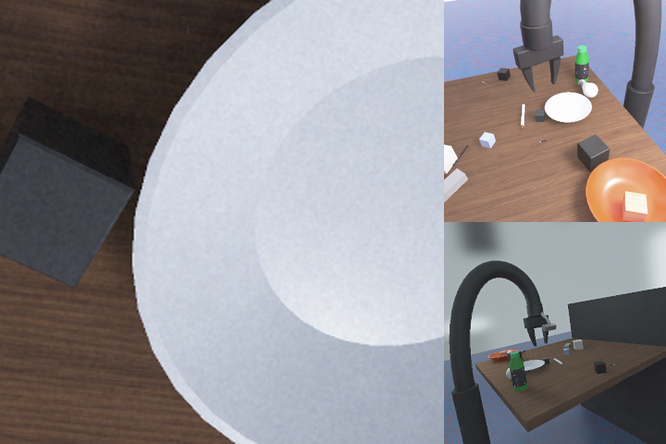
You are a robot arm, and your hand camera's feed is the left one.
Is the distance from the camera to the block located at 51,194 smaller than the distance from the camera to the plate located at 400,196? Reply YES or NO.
YES.
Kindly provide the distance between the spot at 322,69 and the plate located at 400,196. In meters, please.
0.043 m.
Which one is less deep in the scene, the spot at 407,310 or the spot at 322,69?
The spot at 322,69.
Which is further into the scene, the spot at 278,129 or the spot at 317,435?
The spot at 317,435.
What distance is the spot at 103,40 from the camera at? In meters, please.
0.165 m.
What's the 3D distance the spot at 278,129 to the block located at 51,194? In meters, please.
0.058 m.
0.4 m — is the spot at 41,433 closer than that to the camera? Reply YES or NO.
YES.
